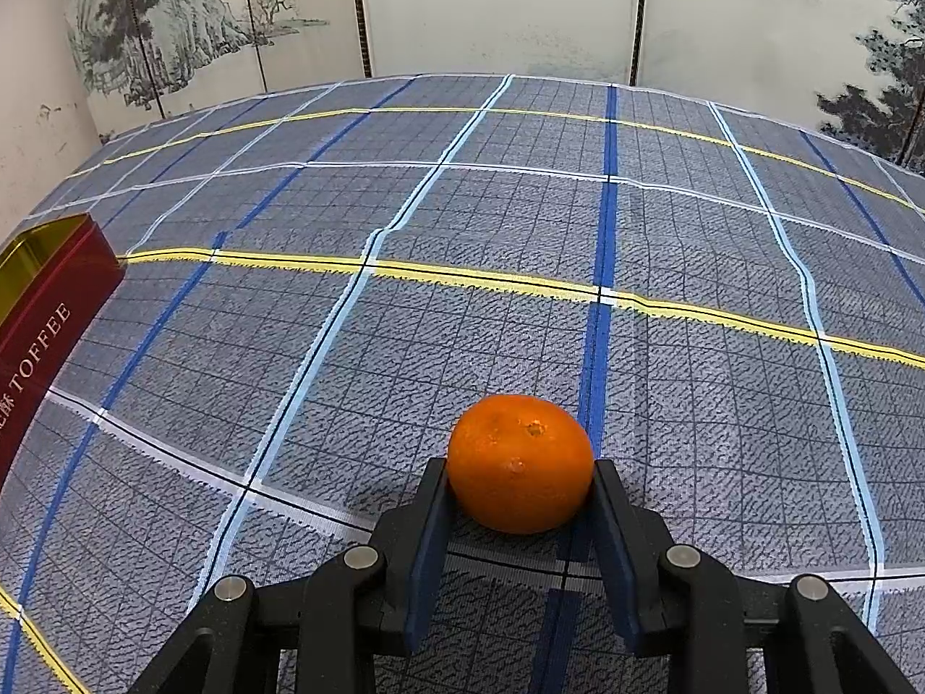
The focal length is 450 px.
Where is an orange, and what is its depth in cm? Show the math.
Location: (518, 454)
Edge pixels: (447, 464), (592, 464)
Apparent span = 592 - 447 = 145 px
Real span ≈ 3.5 cm
Distance from the camera = focal length * real span / apparent span = 450 * 3.5 / 145 = 10.9 cm
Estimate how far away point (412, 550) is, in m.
0.078
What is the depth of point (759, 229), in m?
0.217
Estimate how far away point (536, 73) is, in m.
0.664
